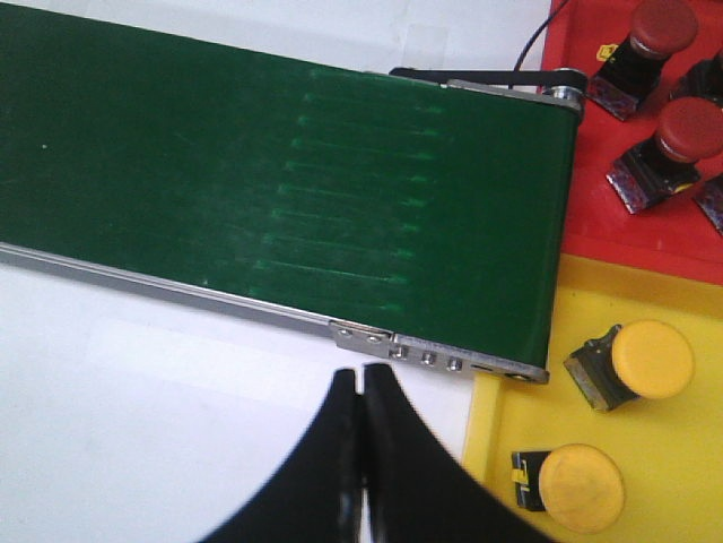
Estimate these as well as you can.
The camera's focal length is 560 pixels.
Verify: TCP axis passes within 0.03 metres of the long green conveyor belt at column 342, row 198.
yes

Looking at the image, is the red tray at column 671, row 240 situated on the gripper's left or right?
Confirmed: right.

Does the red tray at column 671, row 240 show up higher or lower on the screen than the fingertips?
In the camera image, the red tray at column 671, row 240 appears higher than the fingertips.

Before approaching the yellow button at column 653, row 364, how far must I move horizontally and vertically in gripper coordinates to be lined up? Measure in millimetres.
Move the gripper 137 millimetres right and 70 millimetres down.

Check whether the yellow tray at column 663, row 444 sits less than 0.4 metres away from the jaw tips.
yes

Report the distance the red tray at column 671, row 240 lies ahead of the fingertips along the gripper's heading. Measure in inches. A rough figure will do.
About 10 inches, forward only.

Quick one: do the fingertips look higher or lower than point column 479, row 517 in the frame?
The fingertips are higher in the frame.

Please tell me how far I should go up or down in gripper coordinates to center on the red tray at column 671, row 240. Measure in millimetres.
The up/down offset of the red tray at column 671, row 240 from the tool axis, in the end effector's frame, is 45 millimetres down.

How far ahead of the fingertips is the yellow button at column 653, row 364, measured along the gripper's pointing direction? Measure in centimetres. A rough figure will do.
14 centimetres along the approach axis.

